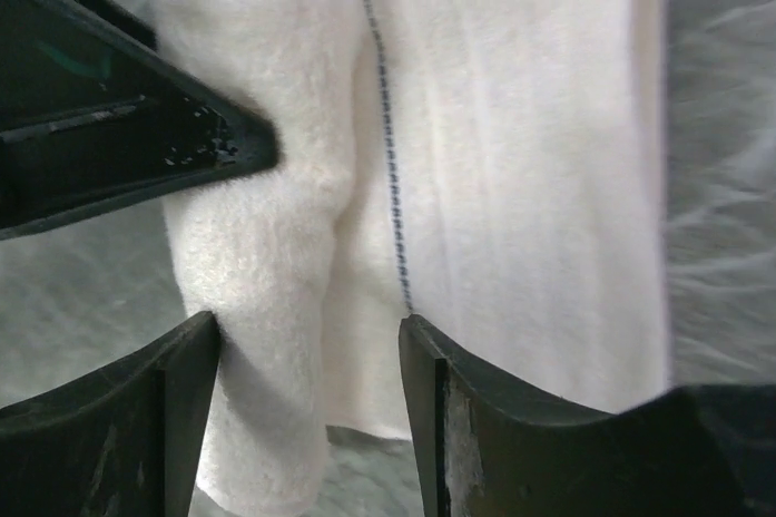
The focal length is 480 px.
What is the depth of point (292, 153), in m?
0.142
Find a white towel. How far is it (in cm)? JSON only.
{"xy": [459, 201], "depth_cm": 14.6}
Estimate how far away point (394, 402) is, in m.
0.175
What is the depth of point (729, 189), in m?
0.126
